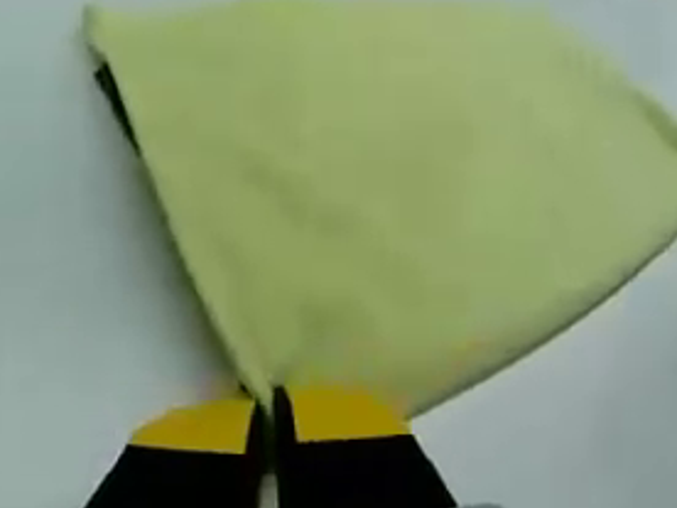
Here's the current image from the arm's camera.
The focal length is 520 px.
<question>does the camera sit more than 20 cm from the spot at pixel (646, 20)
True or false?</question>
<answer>True</answer>
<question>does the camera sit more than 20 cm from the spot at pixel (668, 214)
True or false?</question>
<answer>True</answer>
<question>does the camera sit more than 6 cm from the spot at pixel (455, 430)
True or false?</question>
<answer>True</answer>
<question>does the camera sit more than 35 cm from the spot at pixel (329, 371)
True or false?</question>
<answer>False</answer>
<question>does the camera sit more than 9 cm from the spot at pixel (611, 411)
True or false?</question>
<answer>True</answer>
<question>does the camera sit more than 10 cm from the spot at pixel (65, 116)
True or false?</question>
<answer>True</answer>
